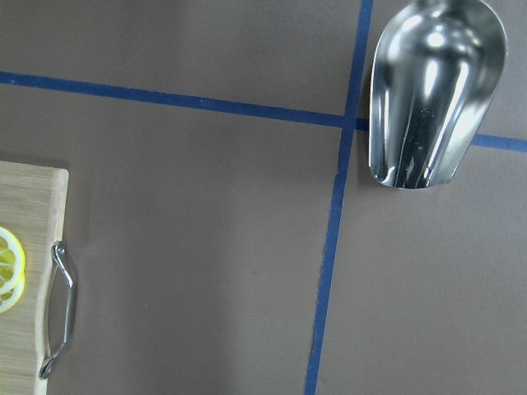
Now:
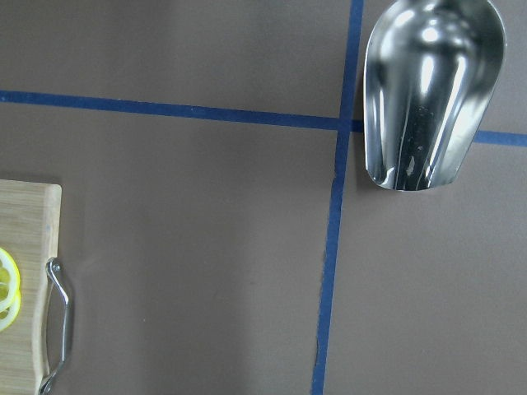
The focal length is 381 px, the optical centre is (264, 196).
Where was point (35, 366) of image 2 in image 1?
[37, 347]
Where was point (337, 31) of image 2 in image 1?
[345, 32]
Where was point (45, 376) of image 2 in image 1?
[46, 357]
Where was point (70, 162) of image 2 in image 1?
[78, 147]
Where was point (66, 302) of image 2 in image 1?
[70, 285]
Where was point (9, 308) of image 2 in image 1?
[13, 289]
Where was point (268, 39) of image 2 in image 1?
[278, 35]
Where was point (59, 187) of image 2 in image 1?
[66, 171]
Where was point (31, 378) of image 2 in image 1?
[32, 358]
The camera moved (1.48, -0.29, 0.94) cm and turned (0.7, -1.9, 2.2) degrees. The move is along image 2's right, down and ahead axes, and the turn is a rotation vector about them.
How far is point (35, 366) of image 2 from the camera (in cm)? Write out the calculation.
Match in image 1: (37, 347)
Lens distortion: small
Without the rotation = (37, 347) rotated by (-0.7, 1.9, -2.2) degrees = (59, 358)
Shift in x = 59 - 35 = 24 px
Pixels from centre = 59 - 264 = -205 px
Depth = (focal length * move right - pixels from centre * move ahead) / shift = (381 * 1.48 - (-205) * 0.94) / 24 = (563.88 - (-192.7)) / 24 = 756.58 / 24 = 31.5 cm
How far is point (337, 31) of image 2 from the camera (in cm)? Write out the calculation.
Match in image 1: (345, 32)
Lens distortion: small
Without the rotation = (345, 32) rotated by (-0.7, 1.9, -2.2) degrees = (352, 33)
Shift in x = 352 - 337 = 15 px
Pixels from centre = 352 - 264 = 88 px
Depth = (focal length * move right - pixels from centre * move ahead) / shift = (381 * 1.48 - 88 * 0.94) / 15 = (563.88 - 82.72) / 15 = 481.16 / 15 = 32.1 cm
